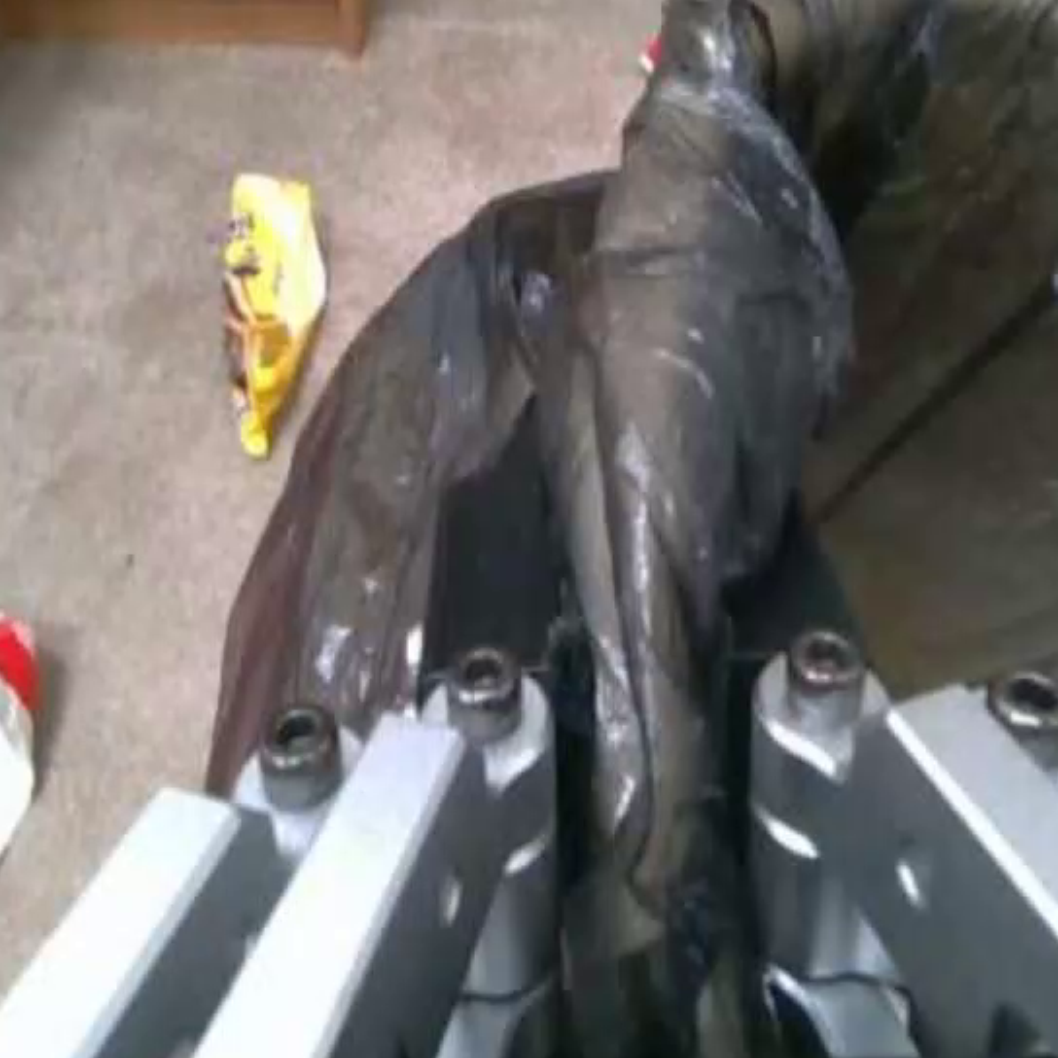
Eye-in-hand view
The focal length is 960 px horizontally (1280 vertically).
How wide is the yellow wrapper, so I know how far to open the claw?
Roughly 0.077 m.

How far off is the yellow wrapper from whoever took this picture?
Around 0.803 m.

